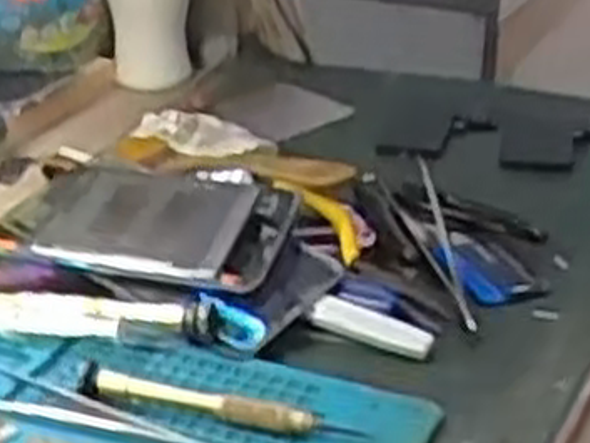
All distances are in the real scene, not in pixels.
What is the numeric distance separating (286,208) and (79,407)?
0.492 ft

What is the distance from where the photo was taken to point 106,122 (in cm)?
78.8

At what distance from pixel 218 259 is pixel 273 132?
17.1 cm

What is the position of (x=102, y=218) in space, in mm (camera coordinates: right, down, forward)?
(-89, -2, 603)

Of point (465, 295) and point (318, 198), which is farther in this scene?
point (318, 198)

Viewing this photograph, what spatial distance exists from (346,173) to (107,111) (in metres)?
0.221

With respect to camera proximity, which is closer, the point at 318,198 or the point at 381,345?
the point at 381,345

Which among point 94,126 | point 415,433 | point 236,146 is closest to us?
point 415,433

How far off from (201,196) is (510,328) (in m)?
0.153

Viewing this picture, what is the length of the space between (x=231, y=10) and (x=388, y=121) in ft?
0.589

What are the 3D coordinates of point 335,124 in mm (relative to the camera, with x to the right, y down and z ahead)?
(23, -56, 764)

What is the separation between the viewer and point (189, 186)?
617 millimetres

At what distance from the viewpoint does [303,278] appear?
564mm

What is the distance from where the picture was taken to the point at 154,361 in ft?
1.763

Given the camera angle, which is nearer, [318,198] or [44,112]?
[318,198]

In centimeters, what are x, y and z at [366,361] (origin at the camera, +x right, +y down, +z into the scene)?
(2.9, 5.7, 53.7)

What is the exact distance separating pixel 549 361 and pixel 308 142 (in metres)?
0.249

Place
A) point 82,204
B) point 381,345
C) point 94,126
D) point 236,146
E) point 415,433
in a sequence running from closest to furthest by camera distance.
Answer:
point 415,433 < point 381,345 < point 82,204 < point 236,146 < point 94,126

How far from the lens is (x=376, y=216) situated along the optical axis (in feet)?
2.121

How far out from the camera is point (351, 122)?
0.771 m

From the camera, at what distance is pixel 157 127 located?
0.733 metres

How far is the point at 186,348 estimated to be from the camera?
0.540 metres

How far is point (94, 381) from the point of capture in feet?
1.675
